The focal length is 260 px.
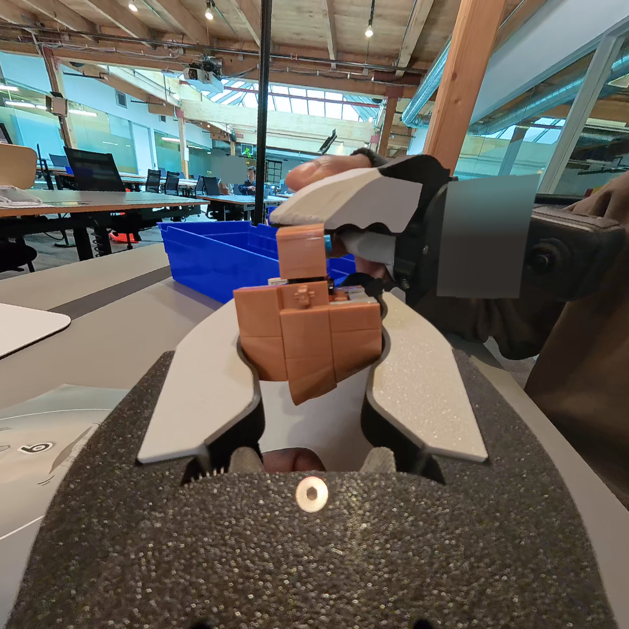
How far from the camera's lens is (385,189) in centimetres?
12.7

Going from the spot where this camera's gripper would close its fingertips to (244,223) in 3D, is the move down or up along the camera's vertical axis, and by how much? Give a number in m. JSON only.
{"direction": "up", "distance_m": 0.196}

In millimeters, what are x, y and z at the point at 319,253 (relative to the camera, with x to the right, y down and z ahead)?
(2, -20, 88)

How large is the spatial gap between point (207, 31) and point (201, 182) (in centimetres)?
286.8

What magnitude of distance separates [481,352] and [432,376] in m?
0.39

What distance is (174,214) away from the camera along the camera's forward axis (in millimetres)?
2528

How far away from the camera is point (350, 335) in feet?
0.29

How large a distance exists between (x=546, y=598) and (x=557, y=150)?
3479 mm

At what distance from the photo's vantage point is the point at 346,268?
477mm

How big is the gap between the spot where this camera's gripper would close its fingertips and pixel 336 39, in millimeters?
6475

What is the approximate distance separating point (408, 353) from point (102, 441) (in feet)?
0.29

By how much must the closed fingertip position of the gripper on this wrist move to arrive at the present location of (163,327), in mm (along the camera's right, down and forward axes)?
(-198, 26, 203)

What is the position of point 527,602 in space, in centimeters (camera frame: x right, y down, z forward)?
(3.1, 4.1, 3.8)

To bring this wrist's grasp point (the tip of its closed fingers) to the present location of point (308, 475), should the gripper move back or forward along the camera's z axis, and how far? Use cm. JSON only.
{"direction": "back", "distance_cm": 9.1}

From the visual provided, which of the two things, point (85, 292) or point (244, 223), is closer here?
point (85, 292)

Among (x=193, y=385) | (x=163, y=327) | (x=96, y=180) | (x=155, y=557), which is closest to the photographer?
(x=155, y=557)

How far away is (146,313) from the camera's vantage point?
0.38m

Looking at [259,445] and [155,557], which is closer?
[155,557]

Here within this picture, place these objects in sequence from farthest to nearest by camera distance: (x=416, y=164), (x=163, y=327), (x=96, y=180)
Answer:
1. (x=96, y=180)
2. (x=163, y=327)
3. (x=416, y=164)

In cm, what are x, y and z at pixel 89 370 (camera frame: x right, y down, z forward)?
(-22.0, 5.5, 25.9)

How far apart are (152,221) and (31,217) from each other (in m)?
1.07

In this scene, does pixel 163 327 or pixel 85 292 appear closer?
pixel 163 327

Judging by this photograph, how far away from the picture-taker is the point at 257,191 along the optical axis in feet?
5.00

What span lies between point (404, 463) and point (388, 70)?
22.444 feet

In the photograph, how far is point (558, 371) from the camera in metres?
0.29

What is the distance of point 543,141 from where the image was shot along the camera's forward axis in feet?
9.68

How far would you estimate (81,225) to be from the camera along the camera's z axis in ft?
5.47
